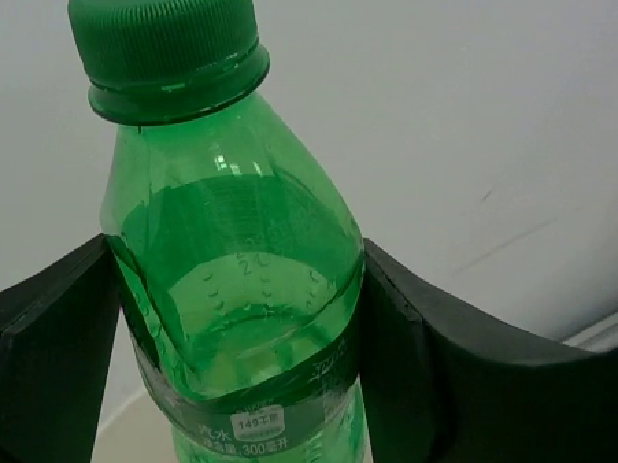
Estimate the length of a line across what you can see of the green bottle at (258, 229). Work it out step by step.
Real size ≈ 5.3 cm
Edges: (117, 266), (347, 207)
Size in the image = √((347 - 117)² + (266 - 207)²) = 237 px
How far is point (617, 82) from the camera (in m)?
0.465
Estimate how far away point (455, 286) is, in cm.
49.0
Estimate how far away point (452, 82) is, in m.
0.392
